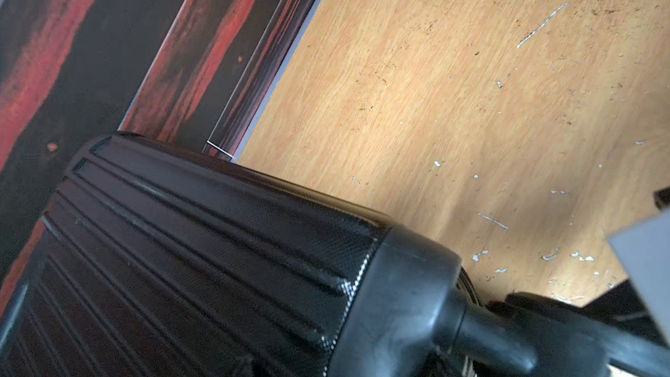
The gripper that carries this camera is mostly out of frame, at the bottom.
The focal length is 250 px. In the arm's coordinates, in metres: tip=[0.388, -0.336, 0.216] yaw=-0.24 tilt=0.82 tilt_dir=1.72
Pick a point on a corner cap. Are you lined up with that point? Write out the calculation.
Corner cap: at (391, 310)
Where the gripper would land, going straight down: (330, 364)
Offset right in the image ≈ 0.026 m
Offset up in the image ≈ 0.020 m
Image right, in the arm's axes = (cos(yaw), sin(yaw)) = (cos(-0.24), sin(-0.24)) = (0.971, -0.238)
Image up, in the arm's axes = (-sin(yaw), cos(yaw)) = (0.238, 0.971)
Move = offset right · image right + offset up · image up = 0.026 · (0.971, -0.238) + 0.020 · (0.238, 0.971) = (0.030, 0.013) m
Target = tip + move = (0.388, -0.336) + (0.030, 0.013) = (0.418, -0.323) m
Length of the move = √(0.030² + 0.013²) = 0.033 m
Lined up (within 0.02 m)? 0.033 ≥ 0.02, so no
